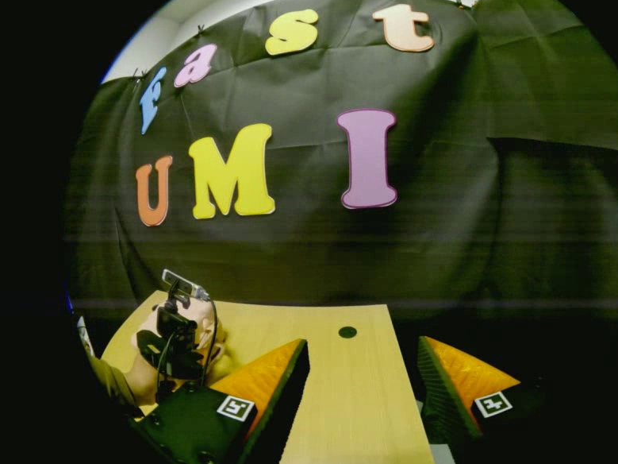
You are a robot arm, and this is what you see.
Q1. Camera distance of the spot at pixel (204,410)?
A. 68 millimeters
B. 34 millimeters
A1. A

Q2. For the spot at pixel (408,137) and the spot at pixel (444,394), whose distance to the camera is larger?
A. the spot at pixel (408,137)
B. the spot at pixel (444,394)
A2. A

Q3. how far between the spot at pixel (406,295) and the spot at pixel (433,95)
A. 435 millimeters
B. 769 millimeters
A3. B

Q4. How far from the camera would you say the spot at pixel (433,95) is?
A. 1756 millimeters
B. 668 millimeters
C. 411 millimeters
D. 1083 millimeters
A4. B

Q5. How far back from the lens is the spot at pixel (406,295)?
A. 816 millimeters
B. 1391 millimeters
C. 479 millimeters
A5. A

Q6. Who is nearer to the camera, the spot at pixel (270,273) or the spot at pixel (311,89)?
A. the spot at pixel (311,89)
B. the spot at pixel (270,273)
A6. A

